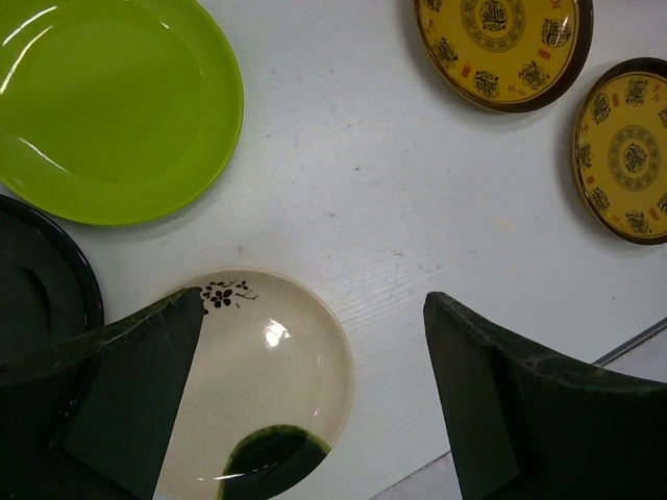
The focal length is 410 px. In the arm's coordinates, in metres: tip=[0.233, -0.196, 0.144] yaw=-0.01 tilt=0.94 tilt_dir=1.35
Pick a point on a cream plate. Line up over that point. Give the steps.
Cream plate: at (267, 401)
Where the gripper would land: (268, 284)
Error right in the image ≈ 0.001 m
Error up in the image ≈ -0.079 m
Image right, in the arm's axes = (cos(yaw), sin(yaw)) = (cos(-0.01), sin(-0.01)) = (1.000, -0.010)
Image up, in the arm's axes = (-sin(yaw), cos(yaw)) = (0.010, 1.000)
Move = error right × image right + error up × image up = 0.001 × (1.000, -0.010) + (-0.079) × (0.010, 1.000) = (0.000, -0.079) m
Goal = tip + move = (0.233, -0.196) + (0.000, -0.079) = (0.233, -0.275) m
Length of the move = √(0.000² + (-0.079)²) = 0.079 m
Lined up before the move (within 0.02 m)? 0.079 ≥ 0.02, so no
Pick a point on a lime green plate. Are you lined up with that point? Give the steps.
Lime green plate: at (121, 91)
Where the gripper would land: (268, 284)
Error right in the image ≈ -0.089 m
Error up in the image ≈ 0.118 m
Image right, in the arm's axes = (cos(yaw), sin(yaw)) = (cos(-0.01), sin(-0.01)) = (1.000, -0.010)
Image up, in the arm's axes = (-sin(yaw), cos(yaw)) = (0.010, 1.000)
Move = error right × image right + error up × image up = -0.089 × (1.000, -0.010) + 0.118 × (0.010, 1.000) = (-0.088, 0.119) m
Goal = tip + move = (0.233, -0.196) + (-0.088, 0.119) = (0.145, -0.077) m
Length of the move = √((-0.088)² + 0.119²) = 0.148 m
Lined up (within 0.02 m)? 0.148 ≥ 0.02, so no
